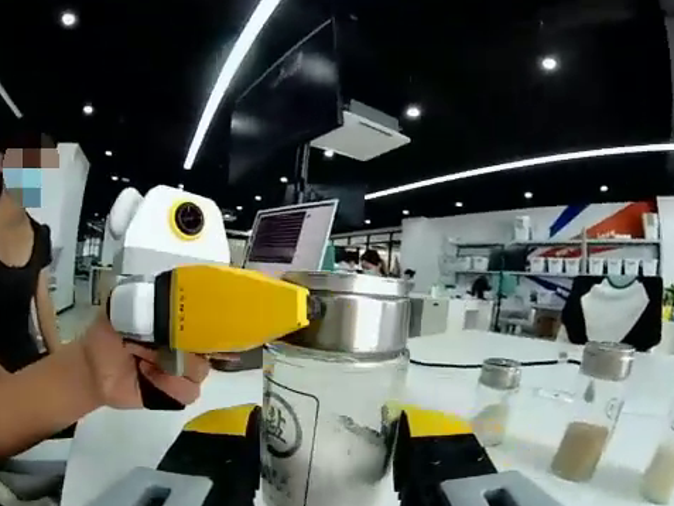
- the seasoning bottle located at 328,430 depth estimate: 0.08 m
- point 481,48 depth estimate: 1.99 m
- the laptop located at 288,235 depth estimate: 0.82 m
